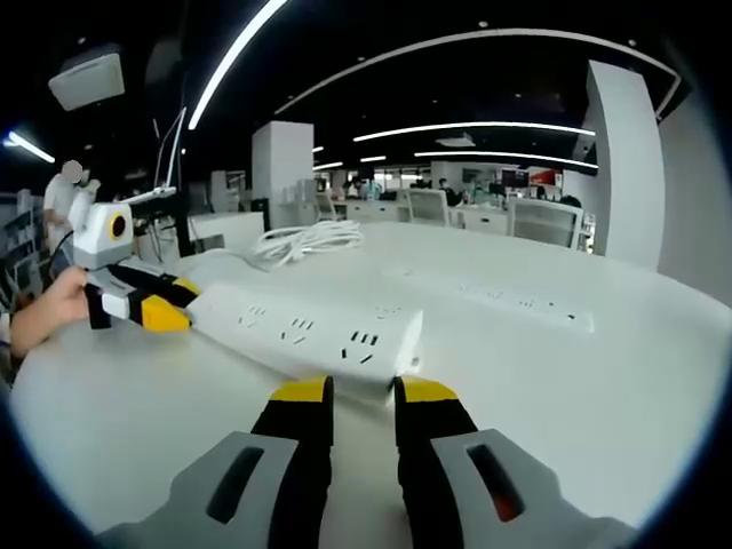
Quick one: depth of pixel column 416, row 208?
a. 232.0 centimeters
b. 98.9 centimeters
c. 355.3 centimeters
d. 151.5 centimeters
a
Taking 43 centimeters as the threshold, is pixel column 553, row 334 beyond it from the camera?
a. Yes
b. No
b
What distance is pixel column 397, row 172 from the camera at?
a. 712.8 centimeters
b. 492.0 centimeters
b
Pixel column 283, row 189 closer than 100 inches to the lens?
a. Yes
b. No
b
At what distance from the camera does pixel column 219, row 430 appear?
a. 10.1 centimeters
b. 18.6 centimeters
a
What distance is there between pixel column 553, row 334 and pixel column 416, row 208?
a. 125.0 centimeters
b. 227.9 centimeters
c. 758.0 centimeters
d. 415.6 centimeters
b
